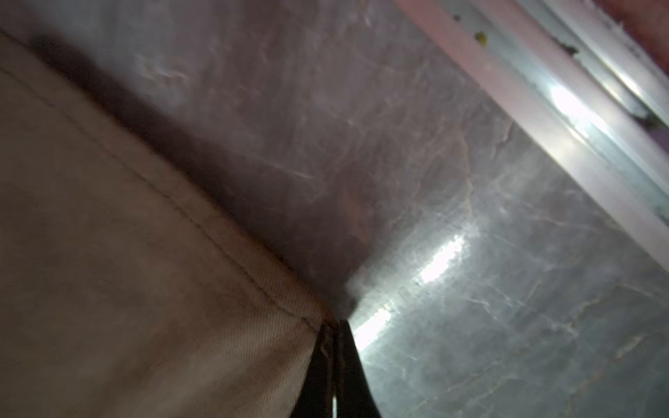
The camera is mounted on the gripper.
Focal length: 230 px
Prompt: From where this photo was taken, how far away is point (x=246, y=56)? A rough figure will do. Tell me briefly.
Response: Somewhere near 10 centimetres.

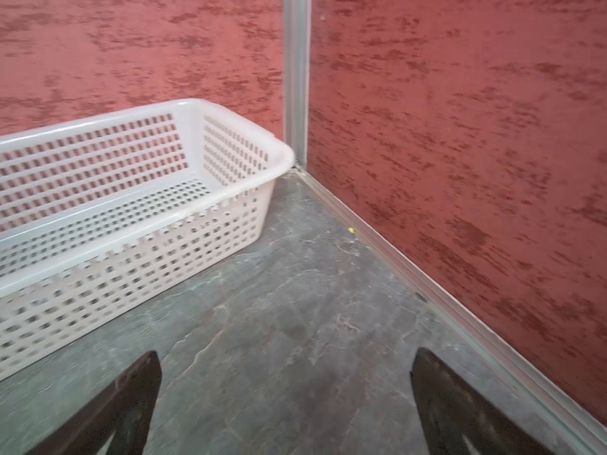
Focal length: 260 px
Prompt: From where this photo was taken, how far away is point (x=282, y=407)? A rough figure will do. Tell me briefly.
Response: Somewhere near 19 centimetres.

